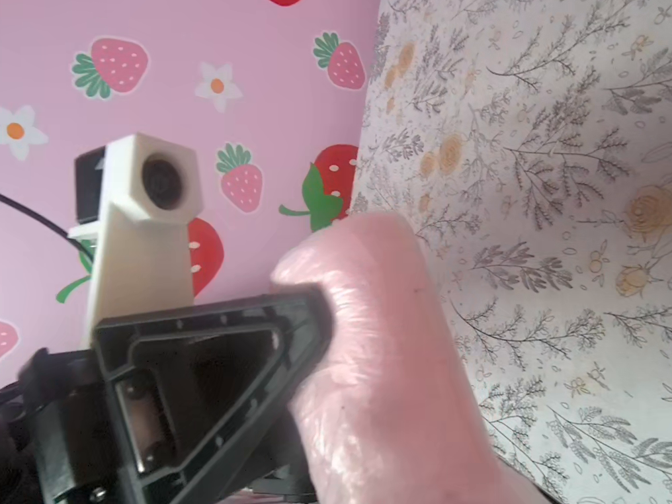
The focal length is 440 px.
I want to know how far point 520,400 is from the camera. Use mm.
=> 318 mm
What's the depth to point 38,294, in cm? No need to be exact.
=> 61 cm
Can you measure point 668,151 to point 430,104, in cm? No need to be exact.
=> 29 cm
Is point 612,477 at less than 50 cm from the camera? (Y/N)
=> Y
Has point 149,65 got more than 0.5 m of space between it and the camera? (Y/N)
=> Y
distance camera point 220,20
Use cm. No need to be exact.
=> 67 cm
